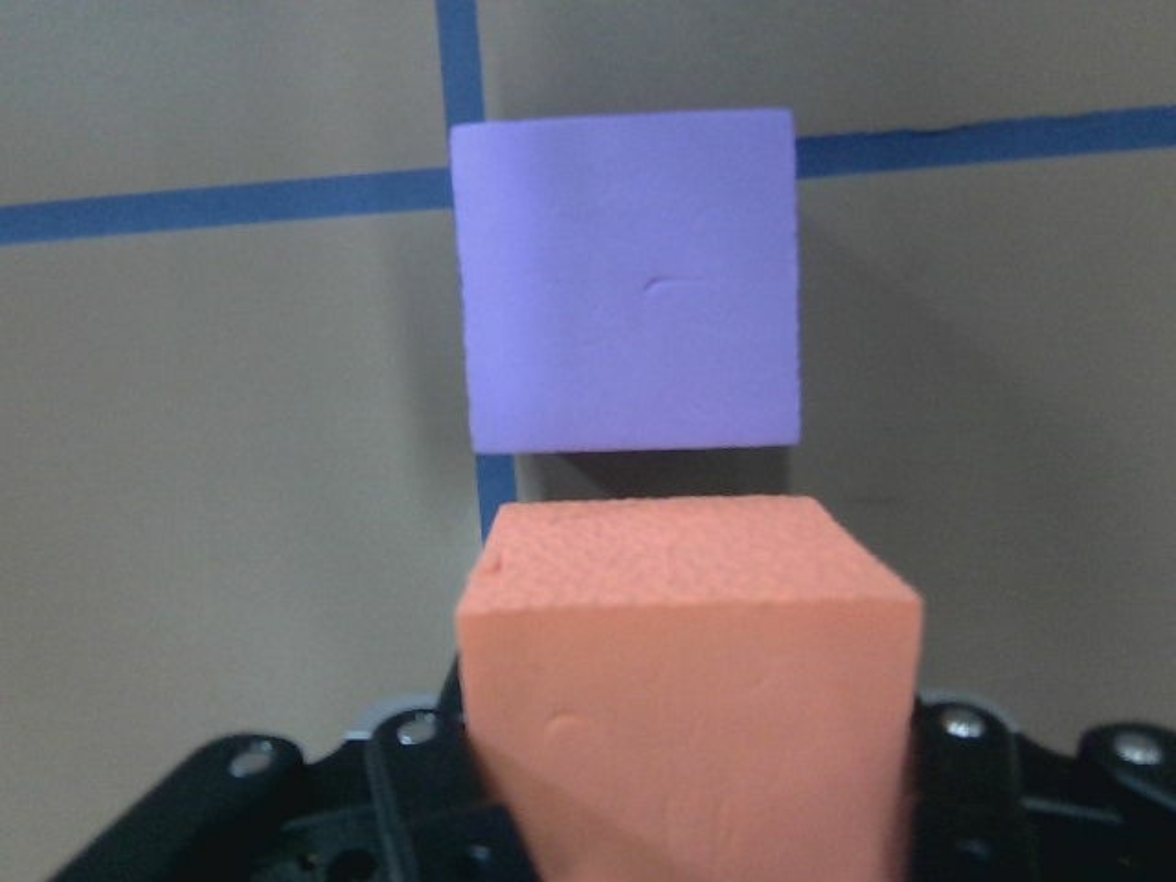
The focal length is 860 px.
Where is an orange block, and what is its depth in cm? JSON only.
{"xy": [688, 669], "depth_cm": 10.5}
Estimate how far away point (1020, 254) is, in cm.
20.8
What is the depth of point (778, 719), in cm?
10.7
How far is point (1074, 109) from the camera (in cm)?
20.3
